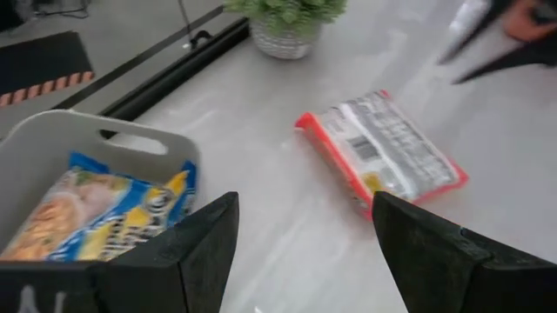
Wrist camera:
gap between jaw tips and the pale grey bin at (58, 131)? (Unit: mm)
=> 205 mm
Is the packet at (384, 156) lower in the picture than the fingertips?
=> No
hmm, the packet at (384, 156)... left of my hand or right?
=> Right
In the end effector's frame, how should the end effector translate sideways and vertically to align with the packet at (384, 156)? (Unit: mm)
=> Right: 86 mm, then down: 33 mm
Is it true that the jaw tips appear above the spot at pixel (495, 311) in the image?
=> Yes
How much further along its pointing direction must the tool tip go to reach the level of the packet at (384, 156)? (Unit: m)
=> 0.152 m
